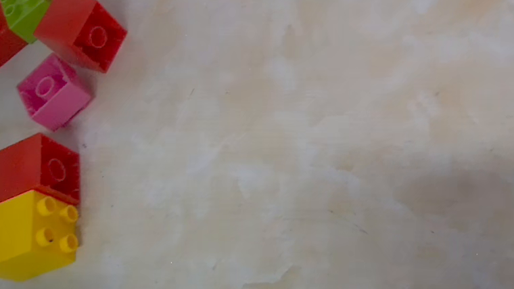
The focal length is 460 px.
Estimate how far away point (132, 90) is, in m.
0.293
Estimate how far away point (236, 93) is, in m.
0.266
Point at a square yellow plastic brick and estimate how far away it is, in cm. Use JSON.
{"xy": [24, 239], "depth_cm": 23.5}
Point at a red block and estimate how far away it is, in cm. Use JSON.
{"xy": [37, 163], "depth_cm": 25.2}
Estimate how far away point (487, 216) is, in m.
0.198
